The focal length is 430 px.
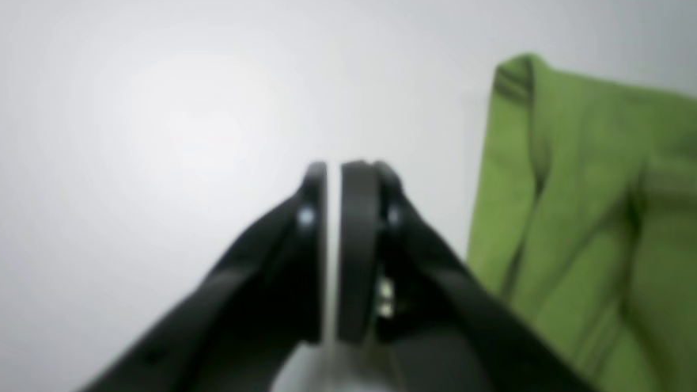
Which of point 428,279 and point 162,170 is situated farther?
point 162,170

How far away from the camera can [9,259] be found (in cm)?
13.2

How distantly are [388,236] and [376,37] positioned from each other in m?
0.087

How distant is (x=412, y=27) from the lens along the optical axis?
0.509ft

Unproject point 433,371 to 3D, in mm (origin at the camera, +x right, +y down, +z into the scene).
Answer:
(15, 32, 76)

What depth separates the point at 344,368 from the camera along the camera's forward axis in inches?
5.38

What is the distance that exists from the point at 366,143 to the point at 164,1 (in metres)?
0.084

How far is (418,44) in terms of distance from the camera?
155mm

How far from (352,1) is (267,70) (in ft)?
0.127

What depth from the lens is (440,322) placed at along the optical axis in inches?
2.94

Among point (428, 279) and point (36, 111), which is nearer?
point (428, 279)

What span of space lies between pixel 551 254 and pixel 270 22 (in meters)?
0.122

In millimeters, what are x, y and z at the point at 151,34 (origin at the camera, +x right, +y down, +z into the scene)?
(-66, -54, 147)

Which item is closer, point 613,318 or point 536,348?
point 536,348

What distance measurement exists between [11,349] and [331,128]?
12.2cm

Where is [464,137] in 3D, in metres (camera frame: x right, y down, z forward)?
(0.040, -0.020, 0.152)

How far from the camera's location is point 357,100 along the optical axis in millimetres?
150

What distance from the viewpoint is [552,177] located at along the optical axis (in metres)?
0.147

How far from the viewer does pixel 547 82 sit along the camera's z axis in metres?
0.156

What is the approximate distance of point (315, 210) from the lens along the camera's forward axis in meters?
0.096

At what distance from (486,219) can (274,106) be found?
81 millimetres
